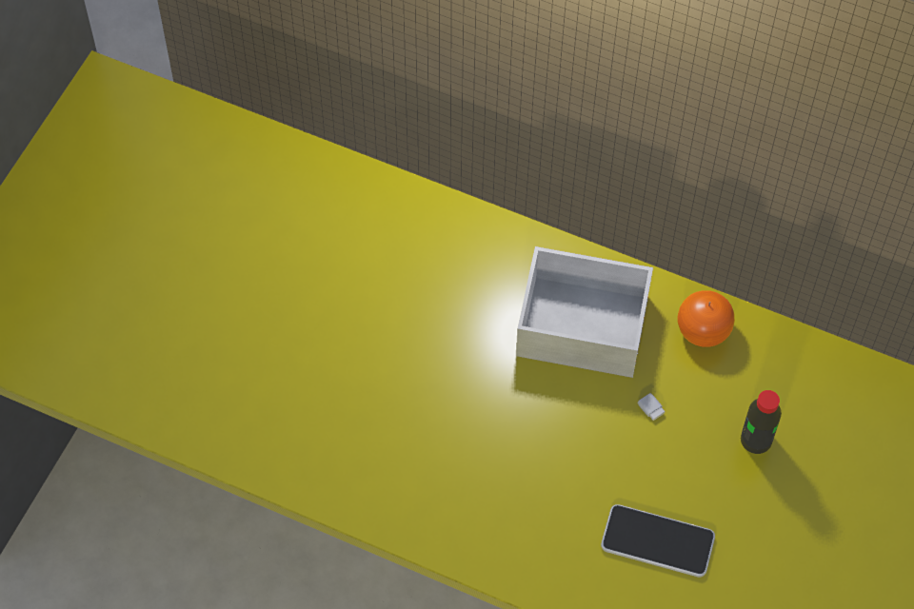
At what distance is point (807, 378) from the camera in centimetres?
293.5

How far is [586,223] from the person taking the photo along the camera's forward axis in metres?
3.44

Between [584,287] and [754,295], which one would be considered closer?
[584,287]

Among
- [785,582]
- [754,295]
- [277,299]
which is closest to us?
[785,582]

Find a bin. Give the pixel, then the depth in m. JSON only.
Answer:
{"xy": [583, 311], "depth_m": 2.985}

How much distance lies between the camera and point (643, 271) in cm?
293.4

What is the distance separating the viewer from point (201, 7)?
3.40 metres

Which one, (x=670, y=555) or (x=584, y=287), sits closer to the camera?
(x=670, y=555)

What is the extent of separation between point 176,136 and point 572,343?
732mm

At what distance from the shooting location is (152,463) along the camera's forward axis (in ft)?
12.31

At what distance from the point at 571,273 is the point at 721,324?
23.8cm

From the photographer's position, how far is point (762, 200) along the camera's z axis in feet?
10.38

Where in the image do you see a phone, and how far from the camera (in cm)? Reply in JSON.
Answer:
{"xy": [658, 540], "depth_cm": 279.7}

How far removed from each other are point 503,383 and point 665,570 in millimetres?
367

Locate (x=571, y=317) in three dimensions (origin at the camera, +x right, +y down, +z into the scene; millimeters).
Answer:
(171, 19, 2980)

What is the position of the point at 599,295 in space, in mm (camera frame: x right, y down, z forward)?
(213, -14, 2999)

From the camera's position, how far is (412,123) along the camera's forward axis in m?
3.42

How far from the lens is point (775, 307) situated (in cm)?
340.6

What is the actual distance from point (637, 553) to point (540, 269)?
1.524 ft
